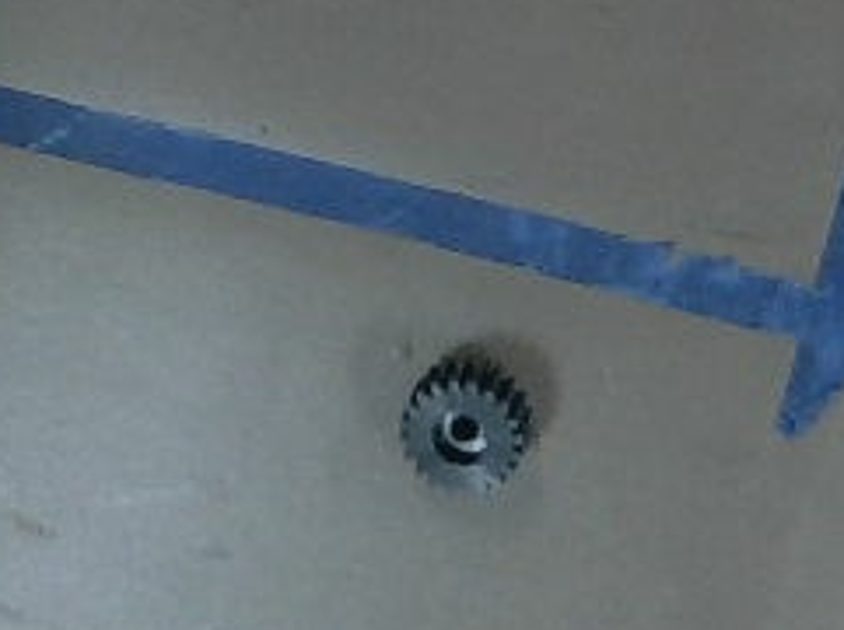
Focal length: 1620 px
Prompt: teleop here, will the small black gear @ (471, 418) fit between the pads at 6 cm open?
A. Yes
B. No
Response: A

